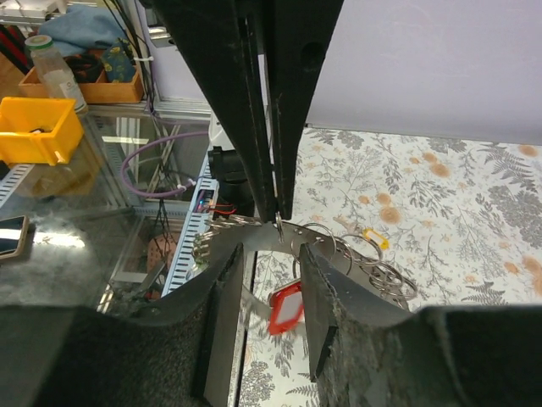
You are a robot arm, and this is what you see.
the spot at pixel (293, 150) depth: 13 cm
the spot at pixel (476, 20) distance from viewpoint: 63 cm
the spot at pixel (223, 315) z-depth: 9 cm
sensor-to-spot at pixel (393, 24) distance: 65 cm
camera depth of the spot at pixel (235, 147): 12 cm
